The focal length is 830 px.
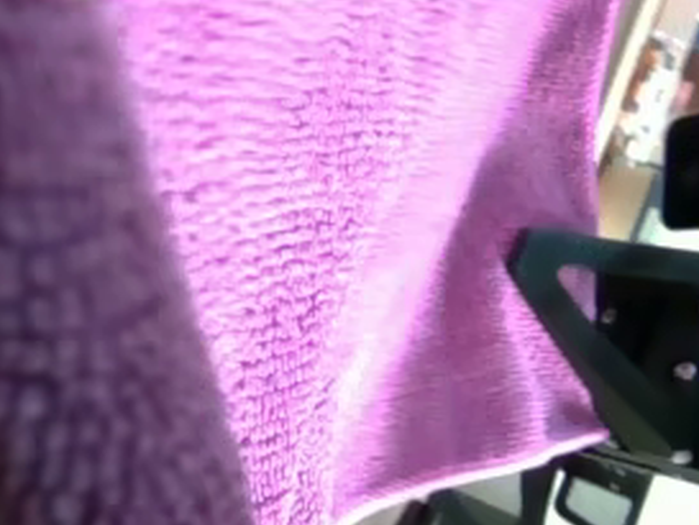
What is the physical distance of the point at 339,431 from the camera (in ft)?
0.611

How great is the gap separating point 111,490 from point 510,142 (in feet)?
0.659

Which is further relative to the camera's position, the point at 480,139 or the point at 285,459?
the point at 480,139

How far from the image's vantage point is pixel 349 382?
18.5 cm

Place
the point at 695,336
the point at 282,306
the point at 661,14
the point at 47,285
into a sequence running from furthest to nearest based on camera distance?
the point at 661,14 → the point at 695,336 → the point at 282,306 → the point at 47,285

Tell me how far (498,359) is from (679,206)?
0.122 meters

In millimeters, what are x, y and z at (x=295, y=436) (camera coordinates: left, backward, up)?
(10, -151, -32)

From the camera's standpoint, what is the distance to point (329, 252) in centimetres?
14.5

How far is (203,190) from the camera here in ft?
0.363

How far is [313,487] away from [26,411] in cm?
11.2

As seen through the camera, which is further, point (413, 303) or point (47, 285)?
point (413, 303)

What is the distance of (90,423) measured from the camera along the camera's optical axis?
65 mm

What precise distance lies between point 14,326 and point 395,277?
13.6 cm

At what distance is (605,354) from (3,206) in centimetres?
22.6

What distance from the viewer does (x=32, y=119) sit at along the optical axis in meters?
0.060

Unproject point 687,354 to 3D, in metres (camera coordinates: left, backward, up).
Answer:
(-0.100, -0.271, -0.028)

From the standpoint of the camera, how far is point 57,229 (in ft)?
0.204

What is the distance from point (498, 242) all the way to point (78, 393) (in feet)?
0.658

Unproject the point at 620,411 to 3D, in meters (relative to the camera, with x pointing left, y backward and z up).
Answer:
(-0.079, -0.262, -0.045)

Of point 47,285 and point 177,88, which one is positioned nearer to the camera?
point 47,285

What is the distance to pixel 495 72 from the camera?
21.2 centimetres

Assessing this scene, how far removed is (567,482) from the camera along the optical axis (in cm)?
185.3

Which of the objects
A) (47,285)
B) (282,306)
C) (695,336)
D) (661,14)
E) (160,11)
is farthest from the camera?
(661,14)
